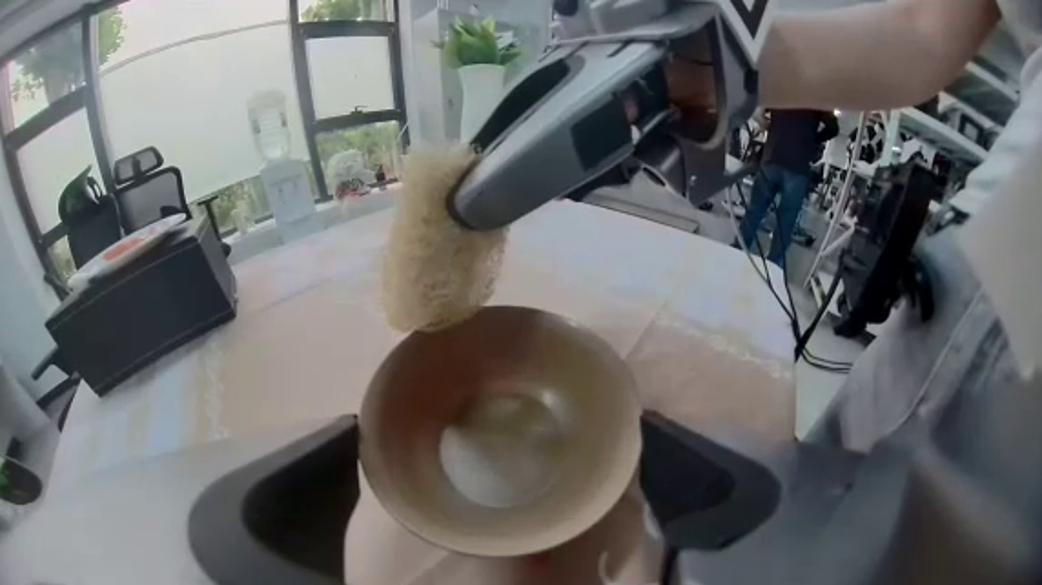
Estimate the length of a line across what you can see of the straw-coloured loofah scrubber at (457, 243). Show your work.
True size ≈ 5.1 cm
Edge pixels: (390, 229), (502, 253)
Apparent size = √((502 - 390)² + (253 - 229)²) = 115 px
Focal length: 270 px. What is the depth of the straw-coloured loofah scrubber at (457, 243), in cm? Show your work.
Distance from the camera = focal length × true size / apparent size = 270 × 5.1 / 115 = 12.0 cm
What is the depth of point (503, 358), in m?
0.146
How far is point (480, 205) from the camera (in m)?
0.100
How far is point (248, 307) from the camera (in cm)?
22.8
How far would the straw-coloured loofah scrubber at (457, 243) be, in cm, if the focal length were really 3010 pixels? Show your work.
Distance from the camera = focal length × true size / apparent size = 3010 × 5.1 / 115 = 133.5 cm
